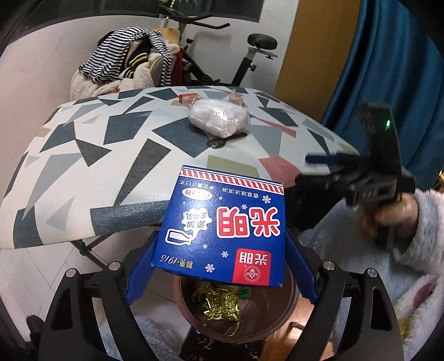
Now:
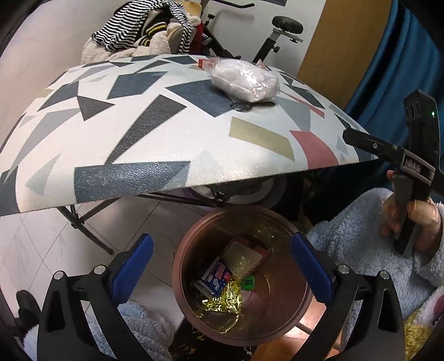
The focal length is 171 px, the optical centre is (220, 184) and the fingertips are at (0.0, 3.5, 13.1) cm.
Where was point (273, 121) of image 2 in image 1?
[243, 153]
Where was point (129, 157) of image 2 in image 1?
[132, 199]
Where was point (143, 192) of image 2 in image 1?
[144, 224]
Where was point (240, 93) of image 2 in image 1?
[214, 131]
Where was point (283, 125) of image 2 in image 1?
[252, 154]
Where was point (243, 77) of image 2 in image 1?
[215, 117]
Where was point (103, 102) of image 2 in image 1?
[101, 148]
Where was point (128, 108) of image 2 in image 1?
[123, 154]
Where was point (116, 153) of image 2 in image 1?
[121, 196]
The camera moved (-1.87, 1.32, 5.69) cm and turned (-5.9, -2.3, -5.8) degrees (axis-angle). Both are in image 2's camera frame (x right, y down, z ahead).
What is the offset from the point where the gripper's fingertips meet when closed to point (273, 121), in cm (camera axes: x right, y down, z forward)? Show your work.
In image 1: (243, 153)
Lens distortion: too large to triangulate
Depth ≈ 24.1 cm
Right of the camera ≈ 8.0 cm
Down from the camera ≈ -9.6 cm
From the fingertips = (right, down, depth) - fingertips = (8.0, -9.6, 24.1) - (0.0, 3.5, 13.1) = (8.0, -13.1, 11.0) cm
Between the fingers? no
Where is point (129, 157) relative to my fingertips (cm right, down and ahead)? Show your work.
In image 1: (132, 199)
Lens distortion: too large to triangulate
Depth ≈ 14.5 cm
Right of the camera ≈ -8.7 cm
Down from the camera ≈ -2.5 cm
From the fingertips = (right, down, depth) - fingertips = (-8.7, -2.5, 14.5) - (0.0, 3.5, 13.1) = (-8.7, -6.0, 1.4) cm
Between the fingers? no
